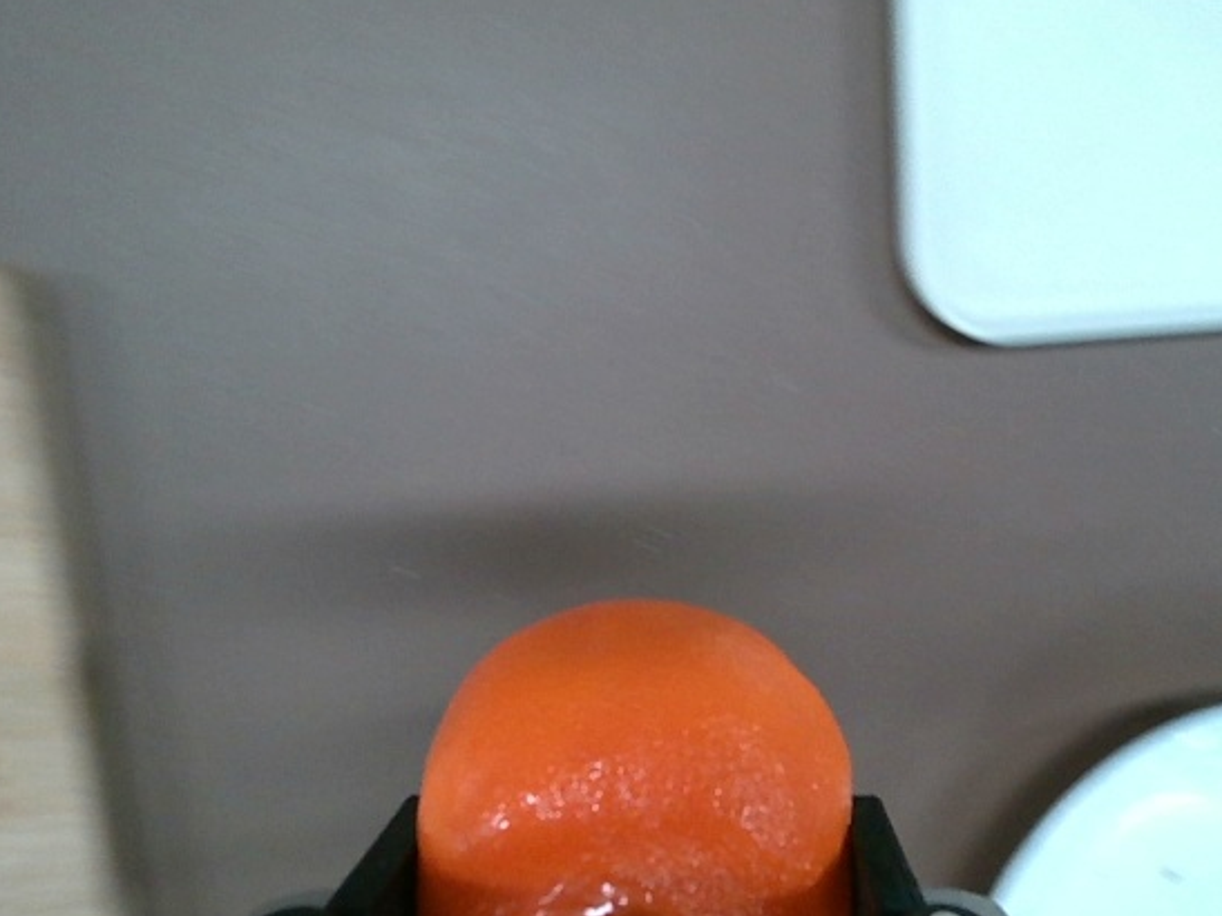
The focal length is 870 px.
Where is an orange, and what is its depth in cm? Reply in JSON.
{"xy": [633, 816], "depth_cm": 12.1}
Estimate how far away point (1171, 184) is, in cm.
30.4
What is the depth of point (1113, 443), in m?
0.319
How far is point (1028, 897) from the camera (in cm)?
32.3
